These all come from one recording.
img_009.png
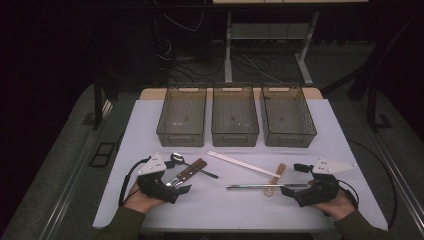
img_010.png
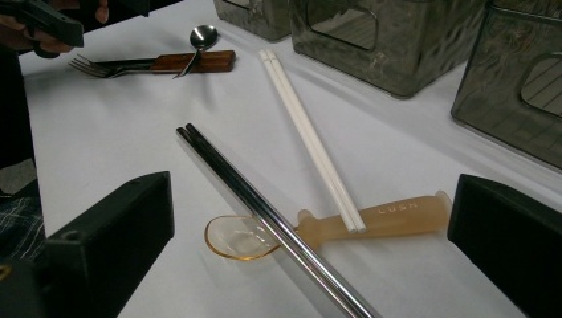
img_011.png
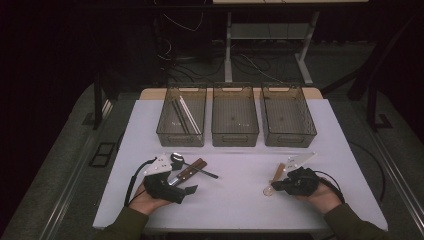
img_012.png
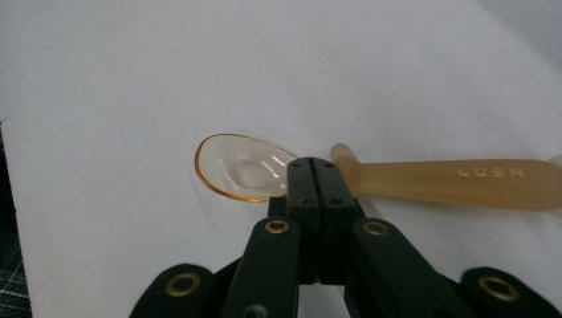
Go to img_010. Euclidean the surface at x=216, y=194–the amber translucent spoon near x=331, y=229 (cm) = 8.1
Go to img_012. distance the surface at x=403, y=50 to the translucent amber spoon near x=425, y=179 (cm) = 6.5
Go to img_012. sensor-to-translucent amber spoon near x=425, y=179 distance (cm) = 10.0
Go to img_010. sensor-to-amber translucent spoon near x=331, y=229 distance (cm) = 15.1
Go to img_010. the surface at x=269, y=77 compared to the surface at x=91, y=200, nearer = surface at x=91, y=200
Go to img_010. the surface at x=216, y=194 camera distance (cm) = 19.1
